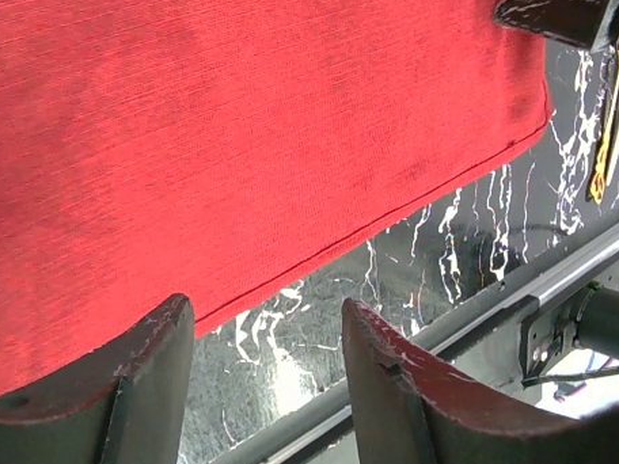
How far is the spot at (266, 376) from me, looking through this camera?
30.6cm

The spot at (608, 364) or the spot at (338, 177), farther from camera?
the spot at (608, 364)

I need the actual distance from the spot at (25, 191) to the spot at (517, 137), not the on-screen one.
34.9cm

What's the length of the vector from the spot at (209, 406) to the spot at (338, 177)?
14.7cm

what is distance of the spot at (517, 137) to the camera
41.5cm

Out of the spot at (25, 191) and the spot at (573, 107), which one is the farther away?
the spot at (573, 107)

